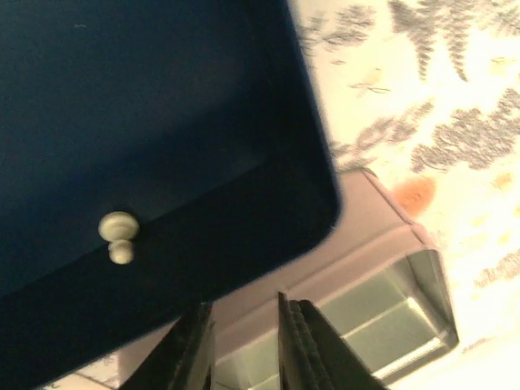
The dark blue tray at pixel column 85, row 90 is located 9.9 centimetres from the end effector's fingertips.
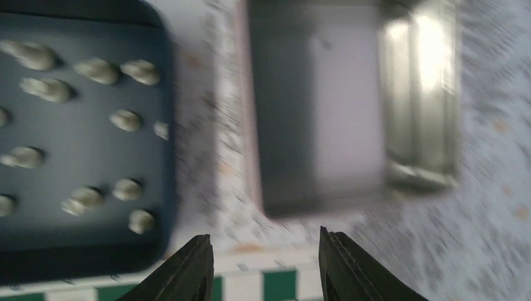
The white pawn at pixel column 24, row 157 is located 21.5 centimetres from the end effector's fingertips.
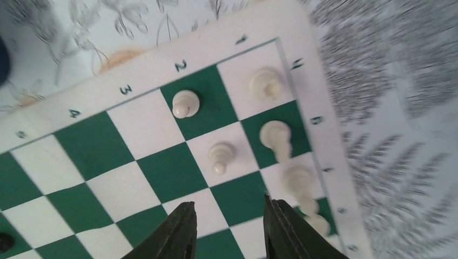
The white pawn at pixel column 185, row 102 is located 6.9 centimetres from the end effector's fingertips.
